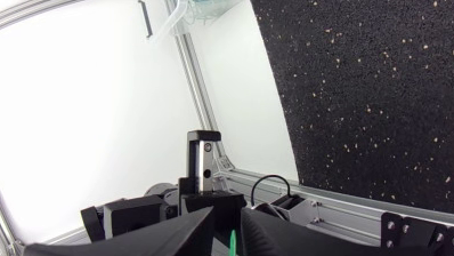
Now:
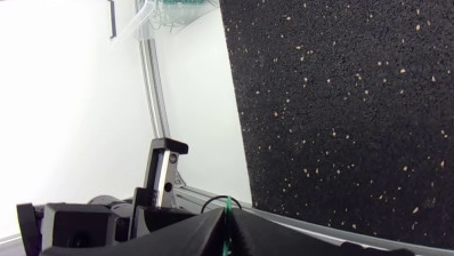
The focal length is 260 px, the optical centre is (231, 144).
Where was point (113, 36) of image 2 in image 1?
[149, 35]
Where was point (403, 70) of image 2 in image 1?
[426, 46]
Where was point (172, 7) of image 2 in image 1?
[203, 2]
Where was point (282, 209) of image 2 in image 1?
[327, 184]
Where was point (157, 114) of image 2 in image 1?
[202, 103]
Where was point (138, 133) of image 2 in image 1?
[184, 122]
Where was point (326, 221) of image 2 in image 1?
[368, 193]
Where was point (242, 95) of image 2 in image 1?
[281, 79]
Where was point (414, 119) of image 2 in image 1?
[440, 92]
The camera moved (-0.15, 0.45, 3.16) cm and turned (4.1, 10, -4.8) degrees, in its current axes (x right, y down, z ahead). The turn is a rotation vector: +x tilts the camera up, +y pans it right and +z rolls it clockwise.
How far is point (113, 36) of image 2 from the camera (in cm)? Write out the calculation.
In image 1: (149, 35)
Lens distortion: too large to triangulate
Estimated depth ≈ 56.9 cm
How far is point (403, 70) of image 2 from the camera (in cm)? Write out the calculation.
In image 1: (426, 46)
Lens distortion: too large to triangulate
Estimated depth ≈ 25.4 cm
